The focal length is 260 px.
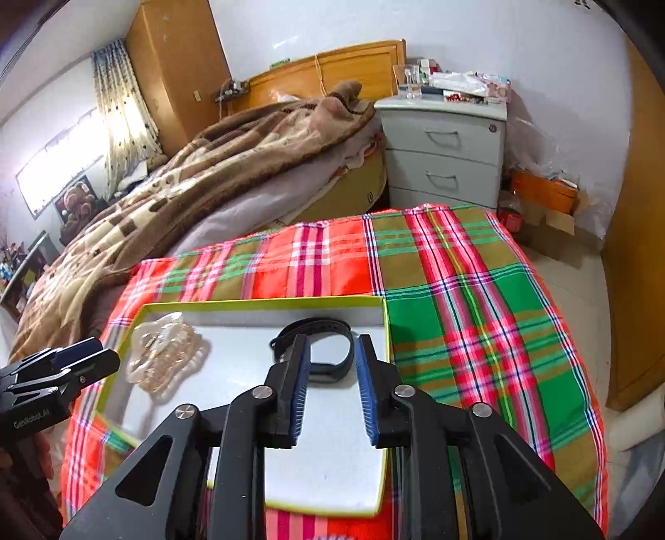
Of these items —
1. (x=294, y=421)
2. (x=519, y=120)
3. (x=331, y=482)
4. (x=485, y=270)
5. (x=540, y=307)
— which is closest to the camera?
(x=294, y=421)

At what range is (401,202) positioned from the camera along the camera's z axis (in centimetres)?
86.1

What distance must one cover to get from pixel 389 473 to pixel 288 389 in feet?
0.36

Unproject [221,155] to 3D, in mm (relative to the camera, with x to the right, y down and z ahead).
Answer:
(-439, -497, 875)

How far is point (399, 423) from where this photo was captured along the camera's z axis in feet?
0.22

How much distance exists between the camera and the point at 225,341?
226 millimetres

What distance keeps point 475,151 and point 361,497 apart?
782 mm

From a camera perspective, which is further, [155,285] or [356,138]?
[356,138]

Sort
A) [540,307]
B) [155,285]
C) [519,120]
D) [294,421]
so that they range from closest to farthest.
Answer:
1. [294,421]
2. [540,307]
3. [155,285]
4. [519,120]

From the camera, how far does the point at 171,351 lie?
0.670ft

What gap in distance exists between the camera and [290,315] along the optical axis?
21.5 centimetres

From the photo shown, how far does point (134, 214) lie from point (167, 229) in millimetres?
421

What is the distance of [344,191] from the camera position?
734 millimetres

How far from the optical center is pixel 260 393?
0.07 metres

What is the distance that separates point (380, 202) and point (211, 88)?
169.7 cm

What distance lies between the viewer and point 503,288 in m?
0.20

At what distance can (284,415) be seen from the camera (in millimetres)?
70

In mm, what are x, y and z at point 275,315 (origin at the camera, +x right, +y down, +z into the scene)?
(-48, 32, 218)

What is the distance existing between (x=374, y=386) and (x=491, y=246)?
23.9 cm

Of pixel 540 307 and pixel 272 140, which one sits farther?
pixel 272 140

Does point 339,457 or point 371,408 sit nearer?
point 371,408

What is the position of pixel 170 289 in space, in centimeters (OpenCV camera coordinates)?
(-22.1, 1.5, 30.3)

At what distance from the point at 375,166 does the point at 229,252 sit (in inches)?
25.35
